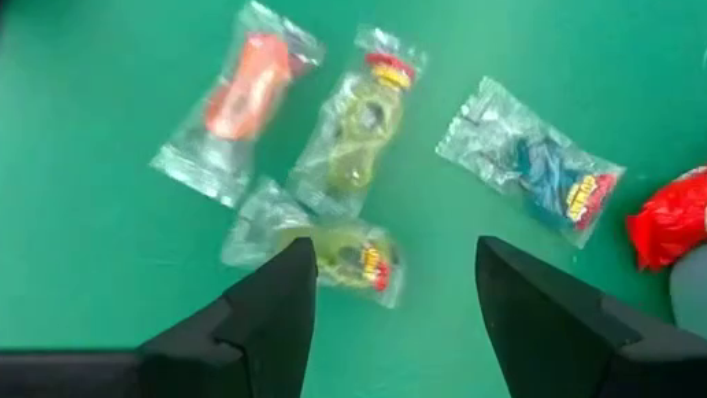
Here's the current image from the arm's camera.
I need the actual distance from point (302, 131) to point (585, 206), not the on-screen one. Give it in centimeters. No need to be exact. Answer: Roughly 12 centimeters.
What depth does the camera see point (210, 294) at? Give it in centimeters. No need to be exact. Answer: Looks like 18 centimeters.
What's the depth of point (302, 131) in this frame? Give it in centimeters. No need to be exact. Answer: Estimated at 18 centimeters.
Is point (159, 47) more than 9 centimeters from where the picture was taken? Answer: Yes
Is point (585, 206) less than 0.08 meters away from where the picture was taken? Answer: No
